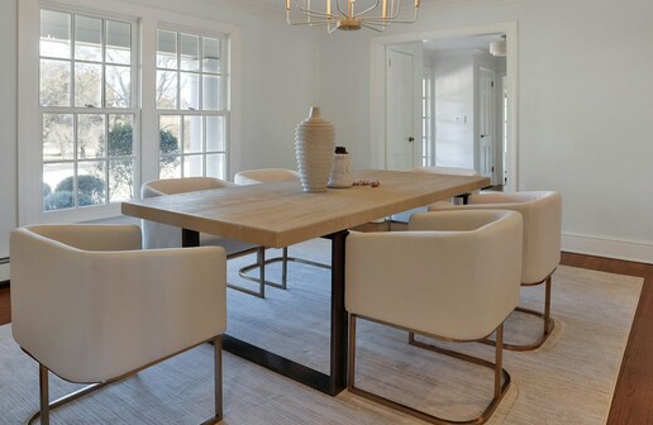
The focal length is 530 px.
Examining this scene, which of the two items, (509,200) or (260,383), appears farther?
(509,200)

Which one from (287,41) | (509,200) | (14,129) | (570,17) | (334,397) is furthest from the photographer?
(287,41)

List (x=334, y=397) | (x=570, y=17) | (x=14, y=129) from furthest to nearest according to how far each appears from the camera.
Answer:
(x=570, y=17), (x=14, y=129), (x=334, y=397)

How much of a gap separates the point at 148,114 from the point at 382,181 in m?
2.23

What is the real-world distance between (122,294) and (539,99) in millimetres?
4122

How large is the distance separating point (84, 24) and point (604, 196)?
14.2 ft

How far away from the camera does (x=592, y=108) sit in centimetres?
436

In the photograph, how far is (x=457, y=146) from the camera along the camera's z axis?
858 cm

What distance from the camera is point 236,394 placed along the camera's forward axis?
2.11m

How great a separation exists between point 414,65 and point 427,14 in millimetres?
1367

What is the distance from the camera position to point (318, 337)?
2701 millimetres

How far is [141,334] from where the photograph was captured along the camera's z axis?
158 cm

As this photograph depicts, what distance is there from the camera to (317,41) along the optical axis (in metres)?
5.93

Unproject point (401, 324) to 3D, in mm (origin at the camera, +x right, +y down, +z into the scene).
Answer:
(272, 404, 1913)

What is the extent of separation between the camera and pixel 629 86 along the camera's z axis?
4176 mm

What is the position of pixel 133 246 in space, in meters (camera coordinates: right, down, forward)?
(-0.79, 0.14, 2.17)

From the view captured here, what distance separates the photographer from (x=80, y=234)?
2007mm

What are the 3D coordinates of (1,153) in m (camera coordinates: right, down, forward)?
(-2.16, -0.39, 3.48)

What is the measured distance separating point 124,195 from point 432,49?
577cm

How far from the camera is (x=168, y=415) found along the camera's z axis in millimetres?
1956

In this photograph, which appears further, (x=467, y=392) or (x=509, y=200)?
(x=509, y=200)

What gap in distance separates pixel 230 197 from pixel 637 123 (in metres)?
3.44
